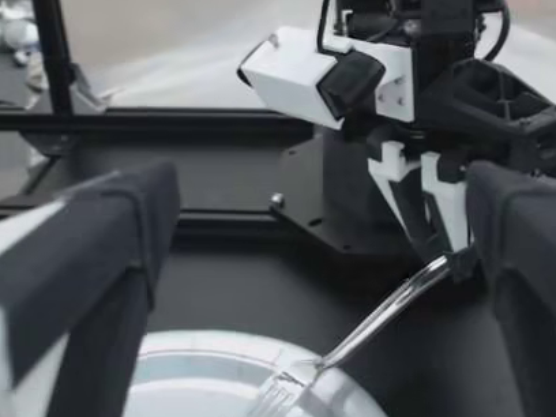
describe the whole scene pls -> A wrist camera looks across a dark work surface at another robot arm, whose black and white gripper is holding a metal fork by the handle. The fork's tines reach down to a white dish at the bottom of the view. Behind are black frame bars and a pale, blurry backdrop.
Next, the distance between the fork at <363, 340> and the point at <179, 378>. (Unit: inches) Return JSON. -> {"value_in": 4.4}
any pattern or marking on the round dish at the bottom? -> It has a pale bluish-grey band curving inside its rim.
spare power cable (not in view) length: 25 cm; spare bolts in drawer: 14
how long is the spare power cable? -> 25 cm
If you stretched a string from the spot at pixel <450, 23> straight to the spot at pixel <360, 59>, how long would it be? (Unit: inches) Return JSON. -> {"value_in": 2.0}
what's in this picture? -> A black and white robot arm holds a shiny fork over a white plate on a black surface, with the camera's own gripper fingers blurred at the sides.
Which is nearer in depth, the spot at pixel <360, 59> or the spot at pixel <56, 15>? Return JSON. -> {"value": "spot at pixel <360, 59>"}
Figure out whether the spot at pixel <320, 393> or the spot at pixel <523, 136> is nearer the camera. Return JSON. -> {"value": "spot at pixel <523, 136>"}
